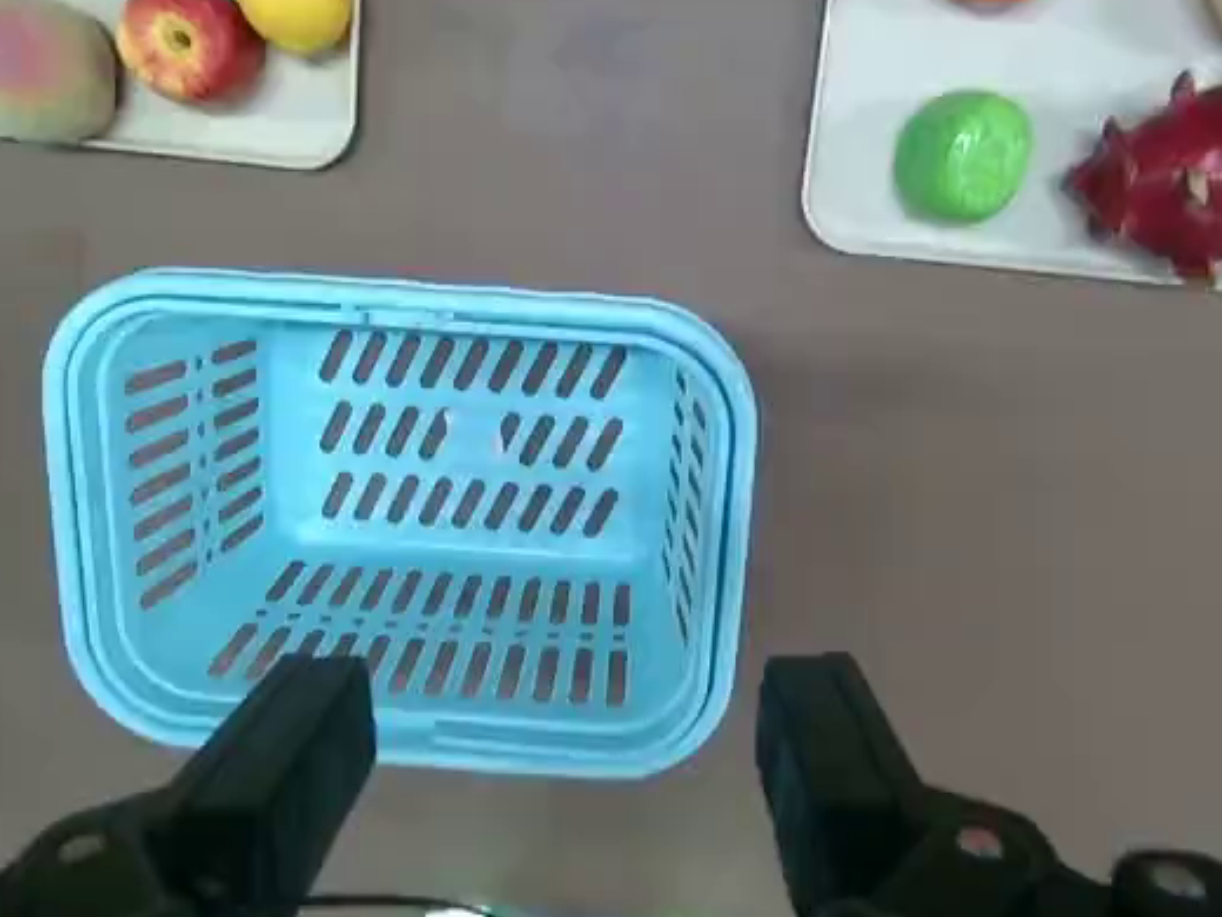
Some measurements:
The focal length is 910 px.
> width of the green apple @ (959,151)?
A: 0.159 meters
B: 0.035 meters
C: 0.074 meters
C
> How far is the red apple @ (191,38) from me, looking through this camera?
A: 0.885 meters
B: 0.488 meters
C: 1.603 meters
B
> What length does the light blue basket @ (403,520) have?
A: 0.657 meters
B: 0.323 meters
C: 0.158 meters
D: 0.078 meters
B
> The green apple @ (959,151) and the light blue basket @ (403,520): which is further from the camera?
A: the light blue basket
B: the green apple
A
